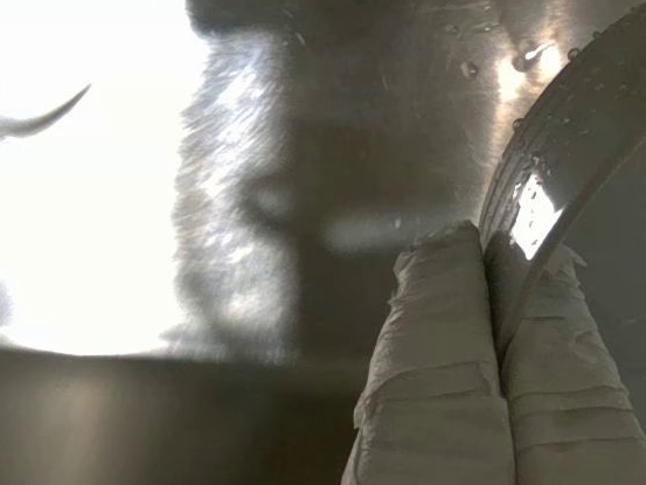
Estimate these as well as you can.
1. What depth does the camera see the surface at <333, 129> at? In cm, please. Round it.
approx. 30 centimetres
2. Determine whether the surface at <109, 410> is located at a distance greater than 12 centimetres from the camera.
yes
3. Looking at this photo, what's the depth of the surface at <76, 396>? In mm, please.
approx. 300 millimetres
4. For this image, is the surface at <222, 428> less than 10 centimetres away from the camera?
no
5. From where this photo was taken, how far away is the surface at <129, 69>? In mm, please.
approx. 272 millimetres
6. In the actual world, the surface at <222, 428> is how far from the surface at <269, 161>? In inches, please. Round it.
approx. 4 inches
